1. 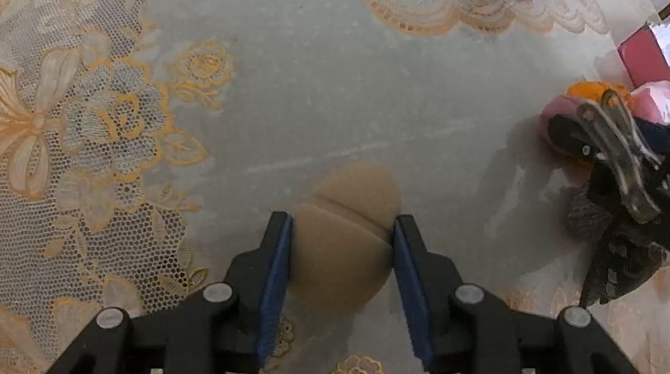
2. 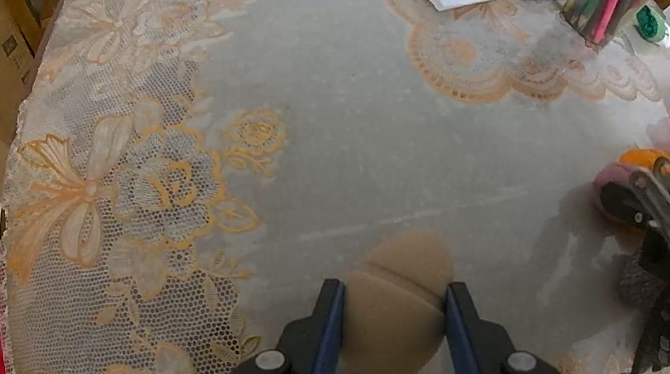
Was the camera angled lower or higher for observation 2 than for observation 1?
higher
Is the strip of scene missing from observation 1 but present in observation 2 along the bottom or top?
top
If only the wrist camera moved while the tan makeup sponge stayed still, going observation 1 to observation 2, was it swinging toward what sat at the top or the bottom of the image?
the top
